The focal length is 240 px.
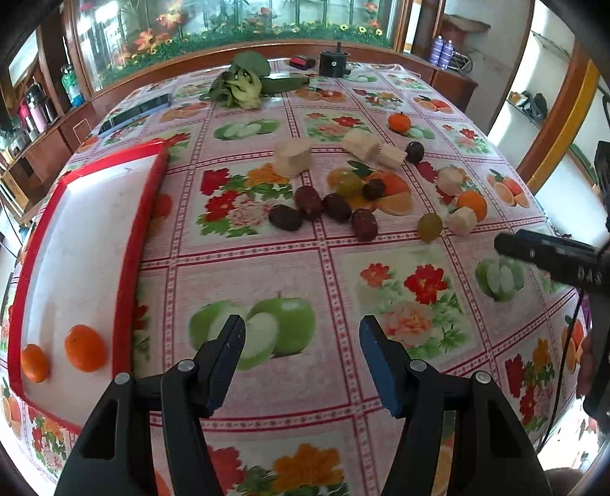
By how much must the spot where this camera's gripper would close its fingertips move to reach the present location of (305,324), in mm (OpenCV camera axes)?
(2, 9, 21)

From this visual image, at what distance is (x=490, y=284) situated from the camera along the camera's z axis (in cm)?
17.0

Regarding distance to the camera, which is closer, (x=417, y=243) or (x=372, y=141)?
(x=417, y=243)

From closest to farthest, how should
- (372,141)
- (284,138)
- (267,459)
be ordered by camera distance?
(267,459) → (372,141) → (284,138)

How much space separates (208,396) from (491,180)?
1.275 feet

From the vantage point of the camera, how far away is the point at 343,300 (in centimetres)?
16.1

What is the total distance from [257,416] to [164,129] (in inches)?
15.18

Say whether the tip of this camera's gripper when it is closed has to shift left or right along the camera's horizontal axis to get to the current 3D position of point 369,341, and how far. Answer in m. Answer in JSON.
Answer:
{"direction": "right", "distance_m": 0.030}

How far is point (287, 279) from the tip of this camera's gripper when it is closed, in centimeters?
4.3

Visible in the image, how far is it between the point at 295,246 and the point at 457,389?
14.5 centimetres

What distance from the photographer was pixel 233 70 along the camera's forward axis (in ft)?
0.995

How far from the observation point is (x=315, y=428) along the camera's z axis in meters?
0.116

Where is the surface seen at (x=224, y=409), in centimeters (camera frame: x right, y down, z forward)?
(-4.9, 9.5, 12.0)

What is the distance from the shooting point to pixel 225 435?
0.362 ft

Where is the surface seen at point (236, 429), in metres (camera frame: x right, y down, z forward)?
(-0.040, 0.106, 0.113)

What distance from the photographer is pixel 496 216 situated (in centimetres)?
21.3

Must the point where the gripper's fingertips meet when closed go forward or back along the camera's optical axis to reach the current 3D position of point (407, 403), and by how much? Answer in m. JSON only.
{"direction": "back", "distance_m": 0.071}

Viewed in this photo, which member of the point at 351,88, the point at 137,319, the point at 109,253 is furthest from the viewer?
the point at 351,88

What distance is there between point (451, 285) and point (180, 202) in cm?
25.8

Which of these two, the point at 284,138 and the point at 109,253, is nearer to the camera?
the point at 109,253

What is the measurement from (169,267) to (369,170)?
0.705ft

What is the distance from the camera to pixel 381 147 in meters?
0.227

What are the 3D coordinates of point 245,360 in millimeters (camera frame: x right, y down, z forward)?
(-36, 65, 138)

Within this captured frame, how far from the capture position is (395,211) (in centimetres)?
20.5

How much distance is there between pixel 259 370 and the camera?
13.5cm

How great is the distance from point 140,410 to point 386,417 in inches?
5.35

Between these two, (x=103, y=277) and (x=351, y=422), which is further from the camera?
(x=103, y=277)
